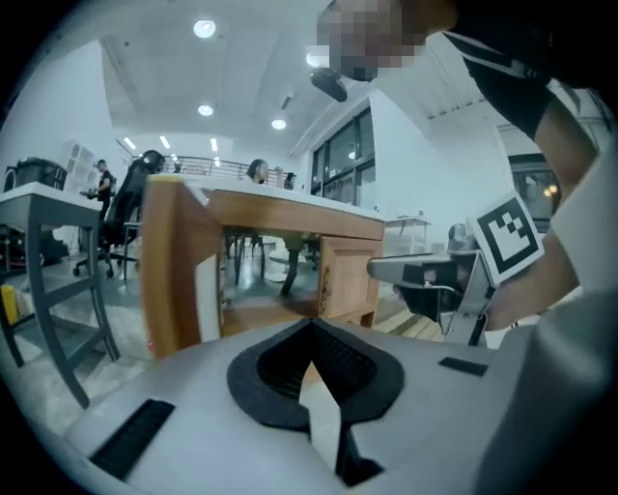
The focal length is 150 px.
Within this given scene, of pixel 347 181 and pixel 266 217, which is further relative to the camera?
pixel 347 181

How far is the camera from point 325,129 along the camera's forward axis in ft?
15.34

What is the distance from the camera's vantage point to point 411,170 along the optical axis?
225.7 centimetres

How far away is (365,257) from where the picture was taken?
47.9 cm

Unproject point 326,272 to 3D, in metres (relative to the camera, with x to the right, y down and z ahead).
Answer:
(0.046, 0.079, 0.402)

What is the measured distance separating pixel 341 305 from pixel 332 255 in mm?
182

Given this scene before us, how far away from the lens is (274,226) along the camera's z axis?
1.089 ft

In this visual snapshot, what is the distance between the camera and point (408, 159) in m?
2.29

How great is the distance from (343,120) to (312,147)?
208.6cm

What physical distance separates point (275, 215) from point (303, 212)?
0.235ft

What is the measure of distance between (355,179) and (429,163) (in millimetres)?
2280

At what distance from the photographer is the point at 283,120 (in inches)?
188.85

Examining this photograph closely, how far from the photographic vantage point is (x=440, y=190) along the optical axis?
1.80 metres

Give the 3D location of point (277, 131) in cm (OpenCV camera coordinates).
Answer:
(-150.2, -513.0, 559.9)

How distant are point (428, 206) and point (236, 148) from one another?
22.946 ft

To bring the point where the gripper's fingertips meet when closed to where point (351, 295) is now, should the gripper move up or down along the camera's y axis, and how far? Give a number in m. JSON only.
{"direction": "down", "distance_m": 0.122}

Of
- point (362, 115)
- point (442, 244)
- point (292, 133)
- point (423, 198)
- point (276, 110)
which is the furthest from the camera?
point (292, 133)

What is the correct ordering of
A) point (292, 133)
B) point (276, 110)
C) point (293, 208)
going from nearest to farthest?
point (293, 208) < point (276, 110) < point (292, 133)

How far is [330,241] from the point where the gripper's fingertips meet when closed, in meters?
0.30

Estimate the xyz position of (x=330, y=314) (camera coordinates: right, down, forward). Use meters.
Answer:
(0.065, 0.226, 0.435)

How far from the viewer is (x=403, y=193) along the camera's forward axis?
8.027 ft

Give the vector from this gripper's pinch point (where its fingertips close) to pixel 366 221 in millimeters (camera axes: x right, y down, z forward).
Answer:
(178, -127, 352)

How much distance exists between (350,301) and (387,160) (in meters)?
3.47

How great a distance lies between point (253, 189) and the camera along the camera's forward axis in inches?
11.84

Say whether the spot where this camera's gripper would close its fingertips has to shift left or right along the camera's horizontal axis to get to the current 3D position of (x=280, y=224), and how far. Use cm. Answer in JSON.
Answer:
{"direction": "left", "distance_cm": 7.9}

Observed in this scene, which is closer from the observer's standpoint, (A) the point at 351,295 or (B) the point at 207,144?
(A) the point at 351,295

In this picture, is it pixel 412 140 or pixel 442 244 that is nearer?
pixel 442 244
